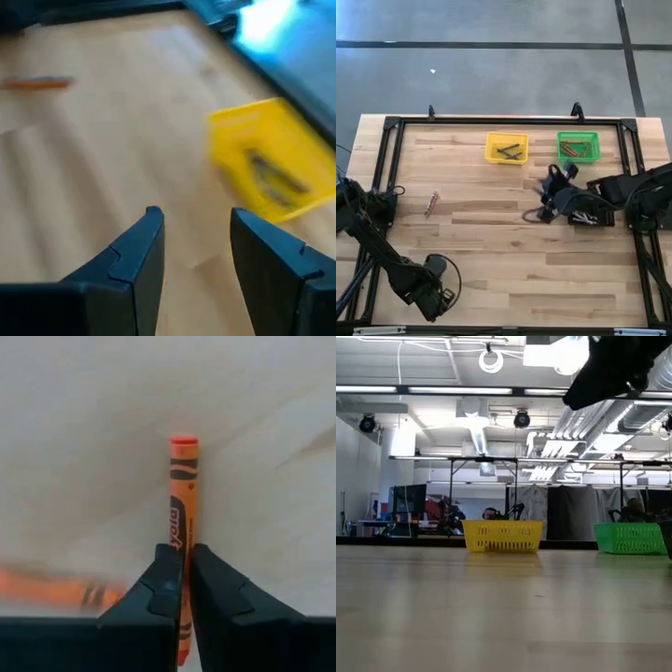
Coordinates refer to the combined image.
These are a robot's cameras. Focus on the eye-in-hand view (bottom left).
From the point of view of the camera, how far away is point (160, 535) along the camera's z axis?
0.354 ft

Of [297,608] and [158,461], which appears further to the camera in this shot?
[297,608]

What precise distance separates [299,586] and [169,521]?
5.9 centimetres

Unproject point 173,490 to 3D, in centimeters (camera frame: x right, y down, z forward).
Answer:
(0.2, -0.4, 9.7)

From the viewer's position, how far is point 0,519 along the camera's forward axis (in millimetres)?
101

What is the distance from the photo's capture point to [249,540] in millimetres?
111

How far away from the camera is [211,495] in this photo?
10.5cm

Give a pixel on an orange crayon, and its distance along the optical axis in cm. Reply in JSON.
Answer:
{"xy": [183, 485], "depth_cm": 9.6}

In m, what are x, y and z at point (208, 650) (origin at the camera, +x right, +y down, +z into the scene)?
(0.010, 0.037, 0.075)

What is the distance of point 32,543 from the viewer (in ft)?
0.342

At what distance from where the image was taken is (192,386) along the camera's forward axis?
0.309ft

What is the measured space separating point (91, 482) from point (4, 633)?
71 mm

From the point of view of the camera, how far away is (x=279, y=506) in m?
0.109

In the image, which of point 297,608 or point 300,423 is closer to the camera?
point 300,423

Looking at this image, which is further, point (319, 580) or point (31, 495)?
point (319, 580)

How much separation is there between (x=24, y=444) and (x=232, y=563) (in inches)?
3.28

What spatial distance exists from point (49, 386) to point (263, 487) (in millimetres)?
77

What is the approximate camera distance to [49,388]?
91mm
